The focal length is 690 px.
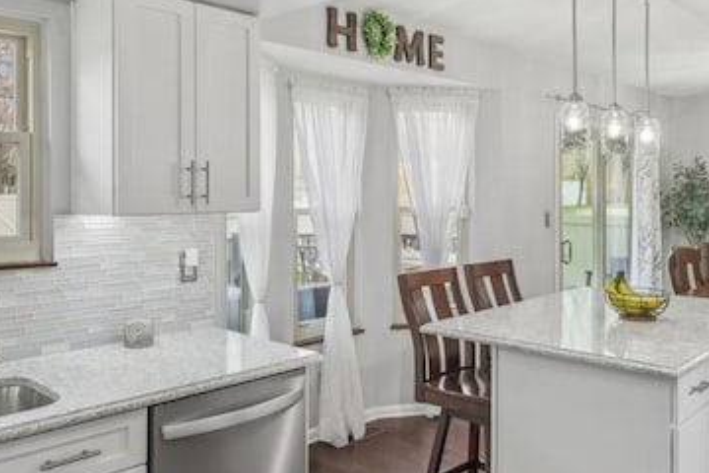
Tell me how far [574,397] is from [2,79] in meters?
2.38

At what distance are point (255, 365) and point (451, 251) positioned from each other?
2606 mm

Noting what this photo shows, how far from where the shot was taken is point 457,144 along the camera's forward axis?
4589 millimetres

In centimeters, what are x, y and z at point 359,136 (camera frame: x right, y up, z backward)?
(3, 62, -419)

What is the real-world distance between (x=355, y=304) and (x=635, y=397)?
225cm

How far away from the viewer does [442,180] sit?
4.54m

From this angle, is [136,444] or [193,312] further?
[193,312]

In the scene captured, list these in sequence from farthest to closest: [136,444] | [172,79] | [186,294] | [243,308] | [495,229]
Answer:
[495,229]
[243,308]
[186,294]
[172,79]
[136,444]

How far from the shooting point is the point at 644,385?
7.75 feet

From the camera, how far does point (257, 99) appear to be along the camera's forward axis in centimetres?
276

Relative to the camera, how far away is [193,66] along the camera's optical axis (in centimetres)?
254

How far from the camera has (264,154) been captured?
3.65 metres

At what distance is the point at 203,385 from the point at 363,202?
96.1 inches

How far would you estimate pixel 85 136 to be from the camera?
246cm

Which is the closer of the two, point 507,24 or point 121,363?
point 121,363

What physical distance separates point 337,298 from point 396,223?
792mm

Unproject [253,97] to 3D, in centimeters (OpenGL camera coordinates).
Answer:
(-41, 57, -274)

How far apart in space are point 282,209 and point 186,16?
1548mm

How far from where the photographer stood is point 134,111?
2.37 m

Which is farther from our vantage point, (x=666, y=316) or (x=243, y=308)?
(x=243, y=308)

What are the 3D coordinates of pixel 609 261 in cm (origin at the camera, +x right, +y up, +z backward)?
(234, -21, -641)

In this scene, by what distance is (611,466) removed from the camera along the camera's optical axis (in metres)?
2.45

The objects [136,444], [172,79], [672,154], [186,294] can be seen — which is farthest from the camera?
[672,154]
